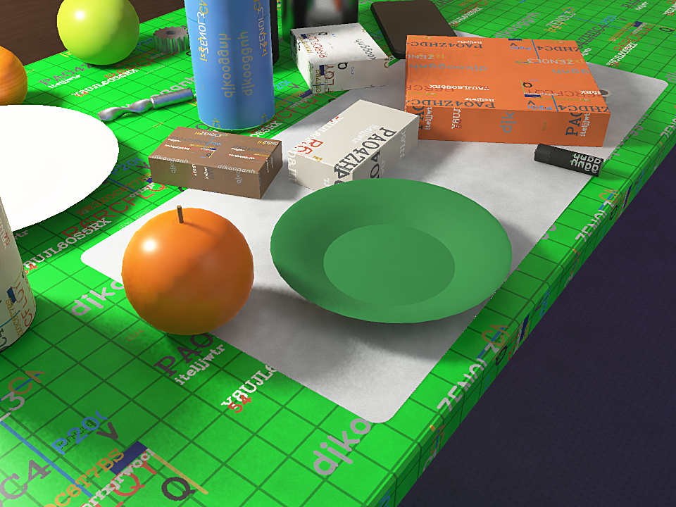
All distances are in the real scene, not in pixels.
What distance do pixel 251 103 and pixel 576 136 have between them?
266 millimetres

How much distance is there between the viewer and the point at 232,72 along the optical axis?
569 mm

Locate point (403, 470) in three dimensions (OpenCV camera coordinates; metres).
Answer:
(0.031, 0.103, 0.344)

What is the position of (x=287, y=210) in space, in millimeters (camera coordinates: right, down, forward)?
(-33, -28, 476)

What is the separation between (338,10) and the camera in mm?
731

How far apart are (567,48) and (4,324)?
0.538 m

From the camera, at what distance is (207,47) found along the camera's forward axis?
56.0 centimetres

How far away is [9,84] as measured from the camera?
599 millimetres

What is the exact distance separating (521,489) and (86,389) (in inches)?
38.80

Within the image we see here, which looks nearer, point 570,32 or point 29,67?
point 29,67

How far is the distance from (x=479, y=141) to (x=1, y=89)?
0.398 meters

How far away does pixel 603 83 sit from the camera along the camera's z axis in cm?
68.7

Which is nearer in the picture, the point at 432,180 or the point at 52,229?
the point at 52,229

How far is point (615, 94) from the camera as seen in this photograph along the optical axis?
0.668 m

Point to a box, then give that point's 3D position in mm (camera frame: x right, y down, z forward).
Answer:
(217, 162), at (-87, -66, 521)

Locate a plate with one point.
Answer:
[391, 250]

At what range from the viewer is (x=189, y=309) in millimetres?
375

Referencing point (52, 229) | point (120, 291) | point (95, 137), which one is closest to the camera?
point (120, 291)

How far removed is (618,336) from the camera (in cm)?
149.2
